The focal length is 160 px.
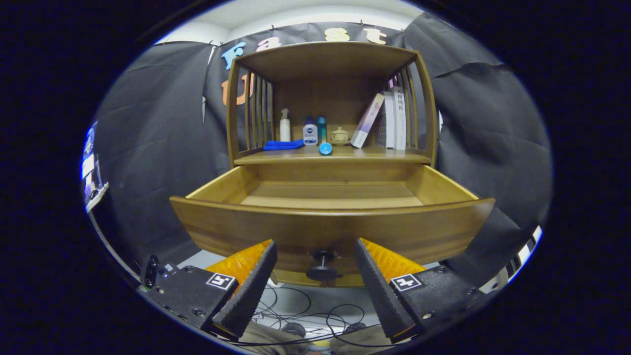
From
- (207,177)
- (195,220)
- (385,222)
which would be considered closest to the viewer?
(385,222)

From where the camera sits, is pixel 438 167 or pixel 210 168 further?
pixel 210 168

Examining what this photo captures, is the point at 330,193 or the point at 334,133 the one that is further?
the point at 334,133

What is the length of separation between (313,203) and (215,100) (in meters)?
1.231

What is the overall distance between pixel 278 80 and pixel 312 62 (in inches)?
8.74

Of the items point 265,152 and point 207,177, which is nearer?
point 265,152

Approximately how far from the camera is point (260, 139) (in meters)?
0.570

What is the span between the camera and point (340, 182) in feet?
1.613

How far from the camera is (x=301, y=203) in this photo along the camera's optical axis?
0.392 m

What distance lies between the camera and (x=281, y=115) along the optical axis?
0.650m

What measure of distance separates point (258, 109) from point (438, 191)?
2.164 ft

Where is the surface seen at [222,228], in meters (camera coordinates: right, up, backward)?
(-0.124, -0.071, -0.165)

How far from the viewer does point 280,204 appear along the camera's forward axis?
0.388 m

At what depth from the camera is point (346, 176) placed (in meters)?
0.482

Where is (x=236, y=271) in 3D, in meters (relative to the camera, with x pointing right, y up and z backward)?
(-0.057, -0.072, -0.079)

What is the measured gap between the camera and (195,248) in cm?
82.2

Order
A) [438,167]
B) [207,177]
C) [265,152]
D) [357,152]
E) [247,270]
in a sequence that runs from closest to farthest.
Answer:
[247,270]
[357,152]
[265,152]
[438,167]
[207,177]

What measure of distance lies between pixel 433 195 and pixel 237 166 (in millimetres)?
508

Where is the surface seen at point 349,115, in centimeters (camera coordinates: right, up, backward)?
(13.1, 32.4, -64.0)

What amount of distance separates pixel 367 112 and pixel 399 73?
0.855 feet

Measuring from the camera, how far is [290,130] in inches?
26.36

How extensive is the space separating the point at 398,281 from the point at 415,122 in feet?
1.690

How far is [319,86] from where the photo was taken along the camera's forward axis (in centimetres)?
60.3
